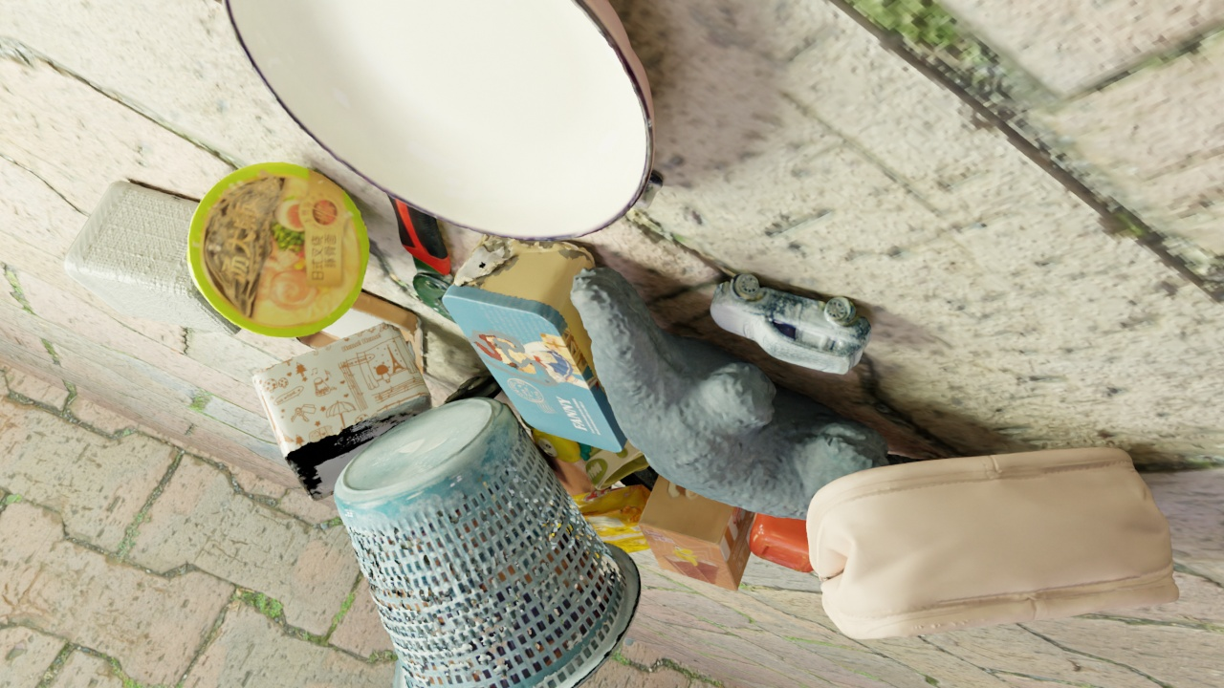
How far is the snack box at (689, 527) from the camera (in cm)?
78.7
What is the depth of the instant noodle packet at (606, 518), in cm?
85.5
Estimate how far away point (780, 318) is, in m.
0.476
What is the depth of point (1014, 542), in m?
0.534
